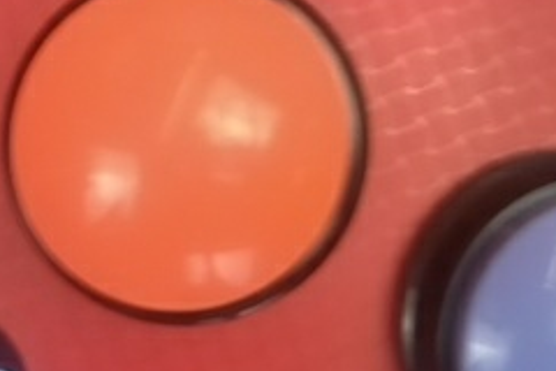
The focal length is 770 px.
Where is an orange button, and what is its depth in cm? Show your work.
Pixel: (186, 140)
Opposite edges: (8, 140), (364, 140)
Apparent size = 364 - 8 = 356 px
Actual size: about 7.3 cm
Distance from the camera = focal length * actual size / apparent size = 770 * 7.3 / 356 = 15.8 cm
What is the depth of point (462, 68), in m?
0.201
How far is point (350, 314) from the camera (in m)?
0.192
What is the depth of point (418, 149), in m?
0.197
